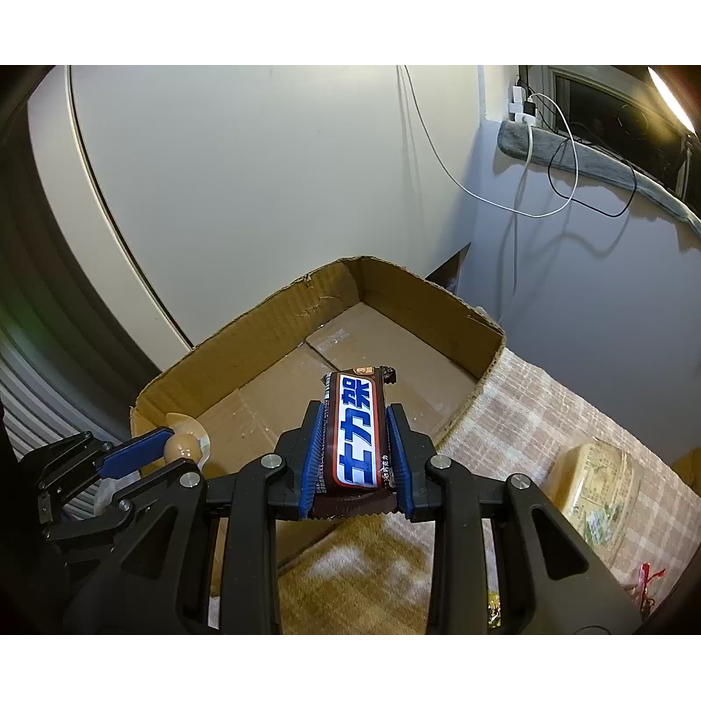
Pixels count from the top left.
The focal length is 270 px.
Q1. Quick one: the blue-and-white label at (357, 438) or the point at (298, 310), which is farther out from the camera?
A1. The point at (298, 310).

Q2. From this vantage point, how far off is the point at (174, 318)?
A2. 0.213 m.

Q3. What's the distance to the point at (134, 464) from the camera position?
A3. 0.108 m.

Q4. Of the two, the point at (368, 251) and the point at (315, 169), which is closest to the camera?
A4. The point at (315, 169).

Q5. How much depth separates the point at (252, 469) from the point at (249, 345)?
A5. 0.155 m.

